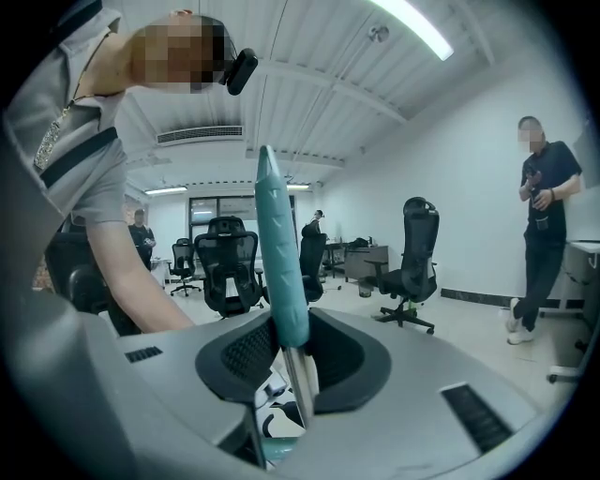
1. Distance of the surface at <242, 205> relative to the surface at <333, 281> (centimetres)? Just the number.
341.2
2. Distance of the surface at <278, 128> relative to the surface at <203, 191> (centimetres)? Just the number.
301.7
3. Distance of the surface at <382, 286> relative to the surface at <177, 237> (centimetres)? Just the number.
467.1
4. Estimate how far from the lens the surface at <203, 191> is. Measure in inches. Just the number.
145.6
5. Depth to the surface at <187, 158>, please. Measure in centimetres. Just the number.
199.1
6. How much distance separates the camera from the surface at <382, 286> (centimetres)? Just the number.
102.2
